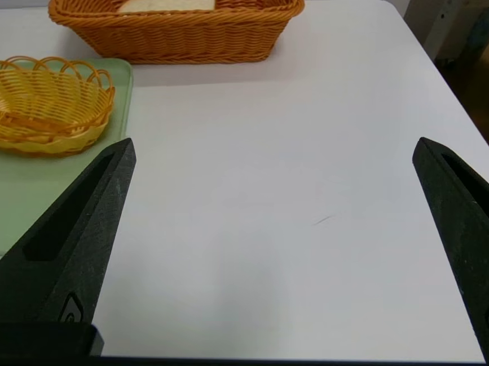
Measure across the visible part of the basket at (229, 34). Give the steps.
Actual size ~ 27.9 cm
Opposite edges: (48, 12), (300, 12)
Apparent size = 300 - 48 = 252 px
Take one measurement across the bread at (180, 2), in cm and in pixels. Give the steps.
Actual size ~ 13.0 cm
Opposite edges: (122, 4), (214, 1)
Apparent size = sqrt((214 - 122)**2 + (4 - 1)**2) = 92 px
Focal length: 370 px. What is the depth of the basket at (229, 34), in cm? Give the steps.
Distance from the camera = focal length * actual size / apparent size = 370 * 27.9 / 252 = 41.0 cm
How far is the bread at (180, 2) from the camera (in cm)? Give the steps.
Distance from the camera = focal length * actual size / apparent size = 370 * 13.0 / 92 = 52.3 cm
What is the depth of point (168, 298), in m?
0.29
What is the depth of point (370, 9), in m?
0.58
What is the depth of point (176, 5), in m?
0.51
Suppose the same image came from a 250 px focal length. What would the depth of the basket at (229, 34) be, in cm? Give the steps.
Distance from the camera = focal length * actual size / apparent size = 250 * 27.9 / 252 = 27.7 cm
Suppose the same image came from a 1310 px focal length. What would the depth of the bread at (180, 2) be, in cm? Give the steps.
Distance from the camera = focal length * actual size / apparent size = 1310 * 13.0 / 92 = 185.1 cm
